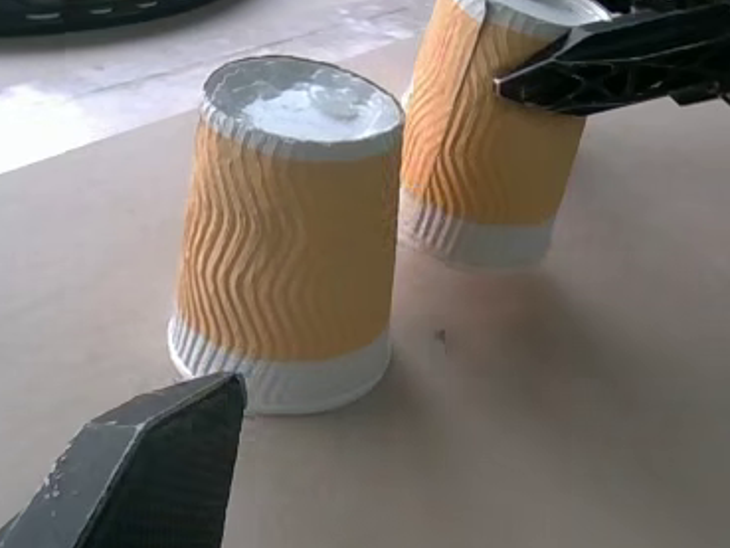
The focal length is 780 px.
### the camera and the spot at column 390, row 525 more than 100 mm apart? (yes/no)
Yes

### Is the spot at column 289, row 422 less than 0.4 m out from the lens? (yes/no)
Yes

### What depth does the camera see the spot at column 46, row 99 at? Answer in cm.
35.7 cm

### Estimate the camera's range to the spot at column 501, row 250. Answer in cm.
28.5 cm

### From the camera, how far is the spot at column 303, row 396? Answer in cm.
23.0 cm

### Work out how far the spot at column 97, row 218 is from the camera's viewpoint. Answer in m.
0.293 m

